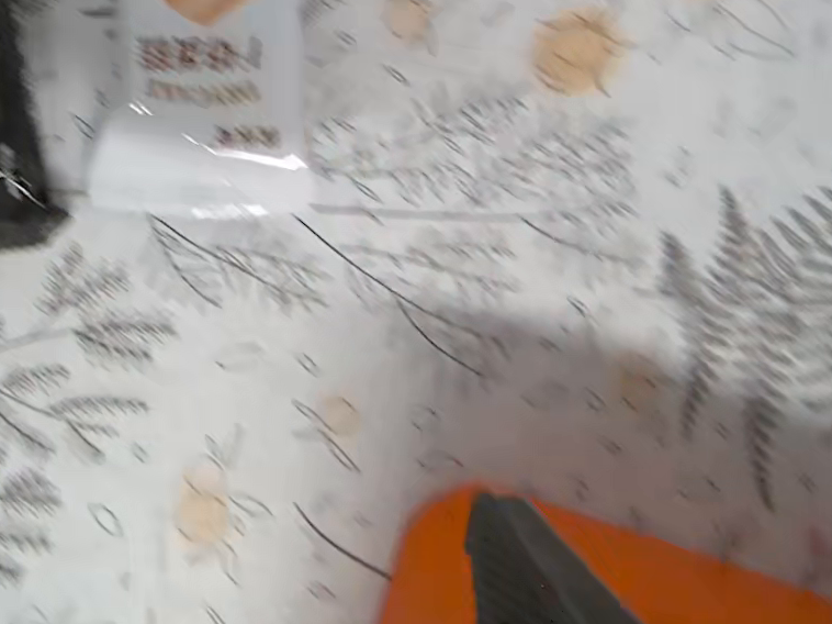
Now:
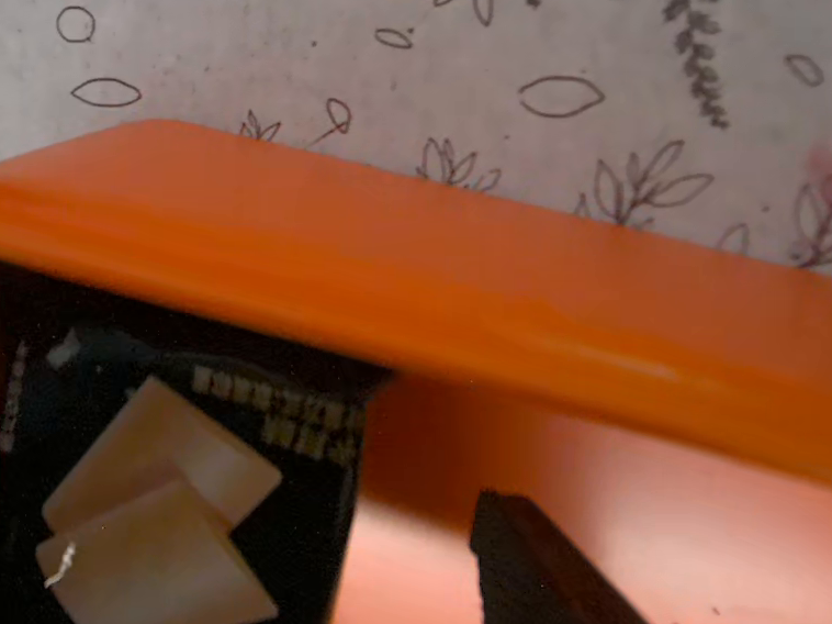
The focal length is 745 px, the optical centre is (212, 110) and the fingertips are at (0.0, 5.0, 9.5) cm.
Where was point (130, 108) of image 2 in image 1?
[450, 473]
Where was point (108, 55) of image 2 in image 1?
[442, 440]
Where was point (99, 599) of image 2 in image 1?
out of view
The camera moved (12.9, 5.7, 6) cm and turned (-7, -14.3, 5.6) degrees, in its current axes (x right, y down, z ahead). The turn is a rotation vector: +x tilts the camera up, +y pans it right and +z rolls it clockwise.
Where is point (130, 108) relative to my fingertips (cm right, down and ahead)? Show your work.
Match in image 1: (450, 473)
Lens distortion: small
Corrected for the turn = (450, 473) rotated by (7, 14.3, -5.6) degrees = (693, 368)
Shift in x = 693 - 130 = 563 px
Pixels from centre = 693 - 212 = 481 px
Depth = (focal length * move right - pixels from centre * move ahead) / shift = (745 * 12.9 - 481 * 6) / 563 = (9610.5 - 2886) / 563 = 6724.5 / 563 = 11.9 cm
Right of the camera = (x - centre x) * depth / focal length = (130 - 212) * 11.9 / 745 = -1.3 cm
Down from the camera = (y - centre y) * depth / focal length = (108 - 110) * 11.9 / 745 = 0.0 cm
Offset = (right, down, depth) - fingertips = (-1.3, 0.0, 11.9) - (0.0, 5.0, 9.5) = (-1.3, -5.0, 2.4) cm
Between the fingers? no
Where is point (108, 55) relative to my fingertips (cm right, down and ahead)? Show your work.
Match in image 1: (442, 440)
Lens distortion: small
Corrected for the turn = (442, 440) rotated by (7, 14.3, -5.6) degrees = (681, 334)
Shift in x = 681 - 108 = 573 px
Pixels from centre = 681 - 212 = 469 px
Depth = (focal length * move right - pixels from centre * move ahead) / shift = (745 * 12.9 - 469 * 6) / 573 = (9610.5 - 2814) / 573 = 6796.5 / 573 = 11.9 cm
Right of the camera = (x - centre x) * depth / focal length = (108 - 212) * 11.9 / 745 = -1.7 cm
Down from the camera = (y - centre y) * depth / focal length = (55 - 110) * 11.9 / 745 = -0.9 cm
Offset = (right, down, depth) - fingertips = (-1.7, -0.9, 11.9) - (0.0, 5.0, 9.5) = (-1.7, -5.9, 2.4) cm
Between the fingers? no
